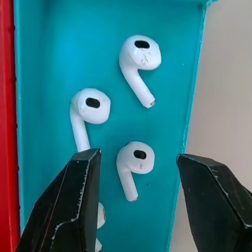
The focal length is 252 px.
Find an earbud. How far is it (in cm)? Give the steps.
Position in the image: (132, 159)
Opposite edges: (122, 185), (144, 143)
Span in pixels = sqrt((144 - 122)^2 + (185 - 143)^2) = 47 px
Physical span ≈ 2.4 cm
Distance = focal length * physical span / span in pixels = 252 * 2.4 / 47 = 12.9 cm
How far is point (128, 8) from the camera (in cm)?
11.0
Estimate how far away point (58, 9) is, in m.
0.108
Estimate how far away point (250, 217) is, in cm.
6.3
